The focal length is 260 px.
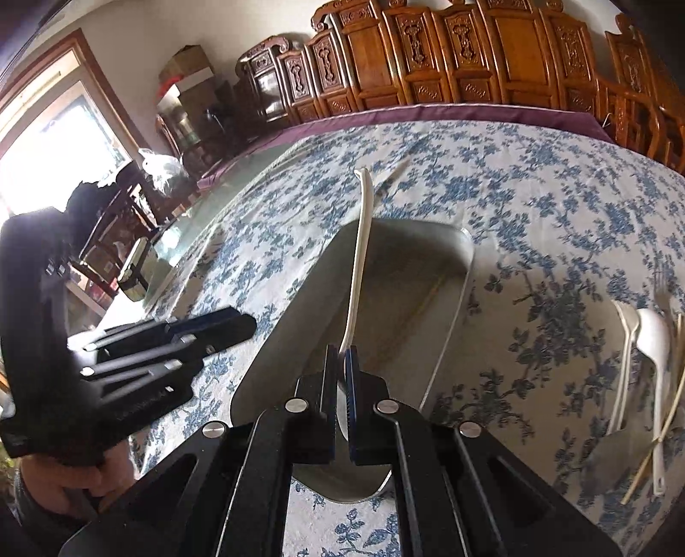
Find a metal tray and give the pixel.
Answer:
[463,266]

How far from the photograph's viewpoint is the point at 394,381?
0.627 ft

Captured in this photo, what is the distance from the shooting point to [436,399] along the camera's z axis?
0.171 m

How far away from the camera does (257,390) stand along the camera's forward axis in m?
0.185

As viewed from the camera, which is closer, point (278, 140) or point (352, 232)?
point (352, 232)

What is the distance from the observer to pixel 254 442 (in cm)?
6.1

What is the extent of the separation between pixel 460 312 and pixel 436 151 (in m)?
0.349

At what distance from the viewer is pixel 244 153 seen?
1345 millimetres

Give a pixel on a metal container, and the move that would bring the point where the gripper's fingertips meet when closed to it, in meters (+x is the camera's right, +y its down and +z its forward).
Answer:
[137, 274], offset (-0.447, -0.069, 0.321)

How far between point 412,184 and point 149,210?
151.7cm

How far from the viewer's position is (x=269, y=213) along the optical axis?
438mm

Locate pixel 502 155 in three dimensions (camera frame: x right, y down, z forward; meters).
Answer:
(0.254, -0.210, 0.320)

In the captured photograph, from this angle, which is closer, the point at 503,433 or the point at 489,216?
the point at 503,433

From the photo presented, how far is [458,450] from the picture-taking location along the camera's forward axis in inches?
2.40

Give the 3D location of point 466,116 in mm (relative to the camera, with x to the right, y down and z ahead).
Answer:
(440, -608, 705)

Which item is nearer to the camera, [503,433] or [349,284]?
[503,433]

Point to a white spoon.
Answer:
(358, 256)

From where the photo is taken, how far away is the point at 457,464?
0.193ft

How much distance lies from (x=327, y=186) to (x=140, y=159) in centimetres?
193.3

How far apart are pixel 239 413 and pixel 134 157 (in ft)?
7.220
